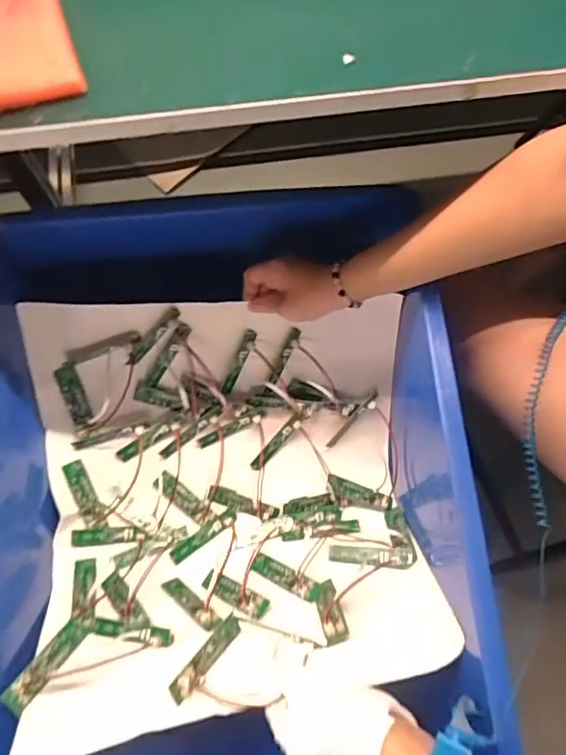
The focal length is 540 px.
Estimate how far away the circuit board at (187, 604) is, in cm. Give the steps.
Edge pixels: (166, 581), (215, 627)
True size ~ 6.4 cm
Size in pixels = sqrt((215 - 166)**2 + (627 - 581)**2) = 67 px
Distance = focal length * true size / size in pixels = 540 * 6.4 / 67 = 51.6 cm
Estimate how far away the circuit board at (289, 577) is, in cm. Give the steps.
Edge pixels: (254, 559), (319, 595)
True size ~ 7.3 cm
Size in pixels = sqrt((319 - 254)**2 + (595 - 559)**2) = 74 px
Distance = focal length * true size / size in pixels = 540 * 7.3 / 74 = 53.3 cm
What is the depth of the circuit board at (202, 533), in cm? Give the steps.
Edge pixels: (171, 558), (235, 511)
True size ~ 8.5 cm
Size in pixels = sqrt((235 - 171)**2 + (558 - 511)**2) = 79 px
Distance = focal length * true size / size in pixels = 540 * 8.5 / 79 = 58.1 cm
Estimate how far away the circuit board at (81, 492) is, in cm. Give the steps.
Edge pixels: (67, 463), (98, 523)
True size ~ 7.1 cm
Size in pixels = sqrt((98 - 67)**2 + (523 - 463)**2) = 68 px
Distance = focal length * true size / size in pixels = 540 * 7.1 / 68 = 56.4 cm
